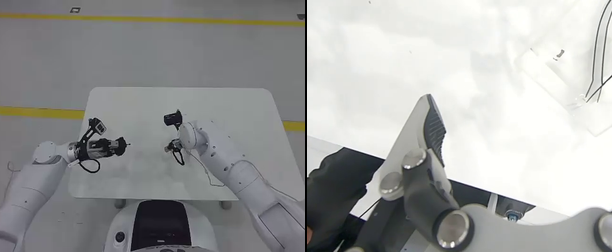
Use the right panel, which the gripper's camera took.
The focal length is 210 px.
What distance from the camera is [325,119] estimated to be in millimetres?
313

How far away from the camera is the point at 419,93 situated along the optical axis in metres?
0.241

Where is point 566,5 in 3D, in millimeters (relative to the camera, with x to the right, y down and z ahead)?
(77, -91, 133)

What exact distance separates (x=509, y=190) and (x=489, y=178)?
31 millimetres

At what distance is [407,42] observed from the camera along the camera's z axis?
0.685 feet

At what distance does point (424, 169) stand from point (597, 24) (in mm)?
152

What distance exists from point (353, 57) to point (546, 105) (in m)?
0.192

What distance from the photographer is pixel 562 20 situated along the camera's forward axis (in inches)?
5.54

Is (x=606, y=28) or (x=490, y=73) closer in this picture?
(x=606, y=28)

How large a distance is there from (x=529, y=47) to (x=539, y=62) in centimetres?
1.7

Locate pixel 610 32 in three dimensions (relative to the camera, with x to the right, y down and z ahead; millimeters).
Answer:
(115, -71, 129)

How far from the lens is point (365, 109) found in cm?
28.2

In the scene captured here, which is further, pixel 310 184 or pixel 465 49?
pixel 310 184

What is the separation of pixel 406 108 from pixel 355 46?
74mm

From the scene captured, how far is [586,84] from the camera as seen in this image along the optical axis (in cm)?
16.4

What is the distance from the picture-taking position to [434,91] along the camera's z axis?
232mm

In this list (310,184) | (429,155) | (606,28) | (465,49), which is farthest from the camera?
(310,184)

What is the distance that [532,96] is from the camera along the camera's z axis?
0.193m

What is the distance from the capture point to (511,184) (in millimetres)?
281

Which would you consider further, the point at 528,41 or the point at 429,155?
the point at 528,41

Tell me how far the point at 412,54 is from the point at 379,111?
0.285 ft

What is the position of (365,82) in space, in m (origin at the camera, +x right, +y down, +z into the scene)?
(-0.089, -0.048, 0.257)

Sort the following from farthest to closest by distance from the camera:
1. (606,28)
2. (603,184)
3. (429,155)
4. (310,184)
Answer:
1. (310,184)
2. (603,184)
3. (606,28)
4. (429,155)
